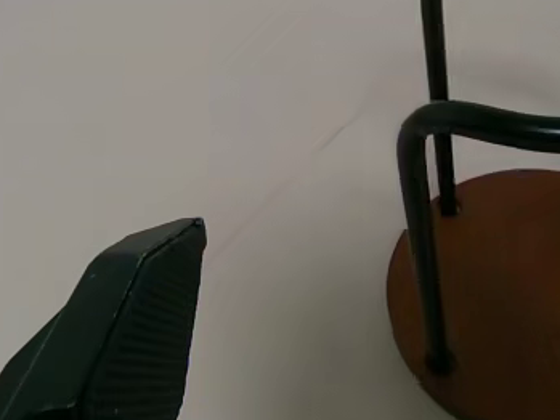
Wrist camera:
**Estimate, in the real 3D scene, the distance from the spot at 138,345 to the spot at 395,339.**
146 millimeters

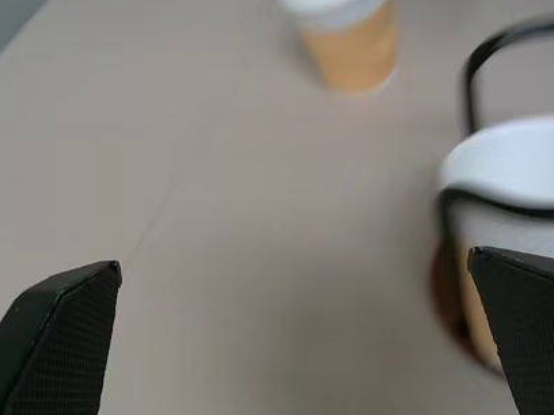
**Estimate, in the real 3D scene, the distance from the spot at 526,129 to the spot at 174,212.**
249 millimeters

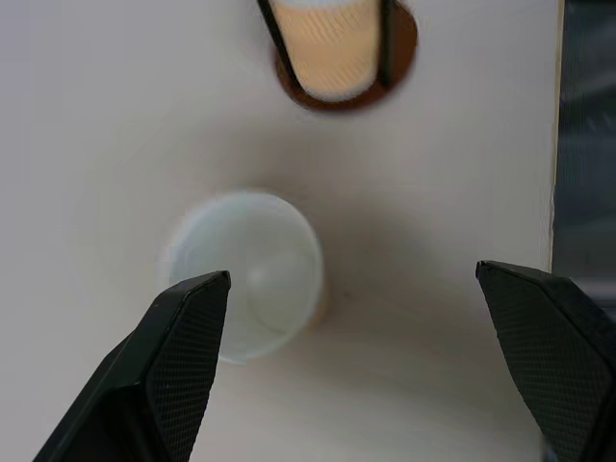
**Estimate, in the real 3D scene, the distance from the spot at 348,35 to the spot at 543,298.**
172 millimeters

